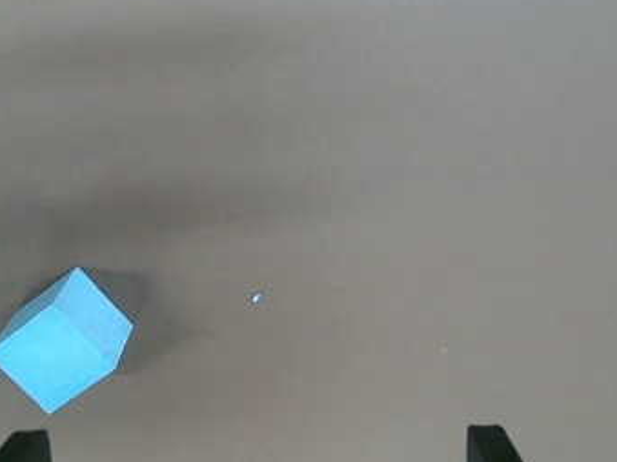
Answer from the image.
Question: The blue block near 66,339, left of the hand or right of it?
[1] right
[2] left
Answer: [2] left

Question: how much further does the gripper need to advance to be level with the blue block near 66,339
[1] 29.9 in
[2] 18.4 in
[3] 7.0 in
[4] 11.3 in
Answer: [4] 11.3 in

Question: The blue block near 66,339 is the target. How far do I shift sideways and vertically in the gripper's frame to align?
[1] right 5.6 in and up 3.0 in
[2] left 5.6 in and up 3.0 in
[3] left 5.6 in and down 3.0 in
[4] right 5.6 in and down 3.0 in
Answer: [3] left 5.6 in and down 3.0 in

